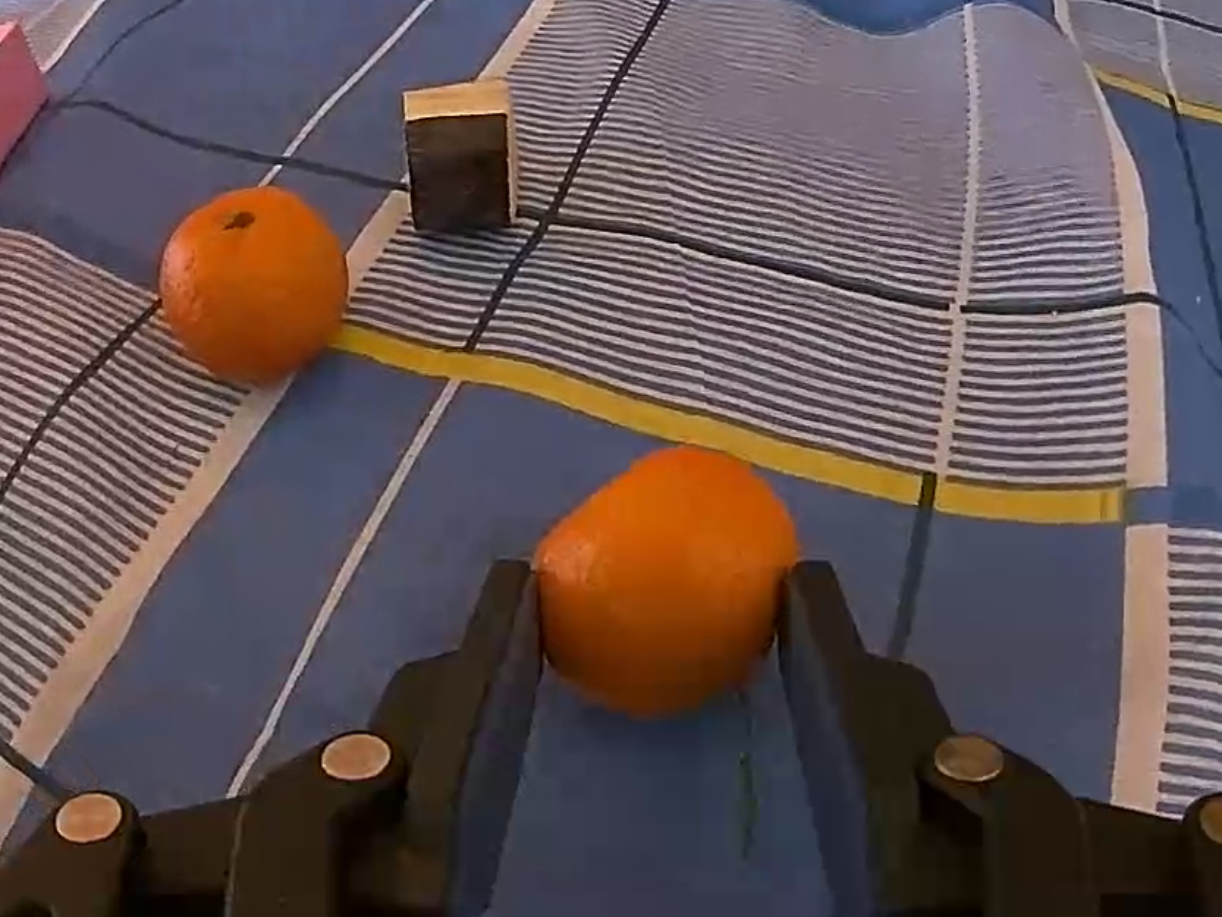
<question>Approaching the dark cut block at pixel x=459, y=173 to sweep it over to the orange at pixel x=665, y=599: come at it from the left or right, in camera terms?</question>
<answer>left</answer>
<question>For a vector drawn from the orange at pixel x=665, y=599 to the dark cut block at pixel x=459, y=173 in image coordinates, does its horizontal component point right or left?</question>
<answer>left</answer>
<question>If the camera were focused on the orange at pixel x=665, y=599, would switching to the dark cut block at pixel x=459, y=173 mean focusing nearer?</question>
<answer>no</answer>
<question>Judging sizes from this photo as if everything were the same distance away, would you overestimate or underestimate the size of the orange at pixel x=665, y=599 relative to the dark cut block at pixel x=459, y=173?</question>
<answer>overestimate</answer>
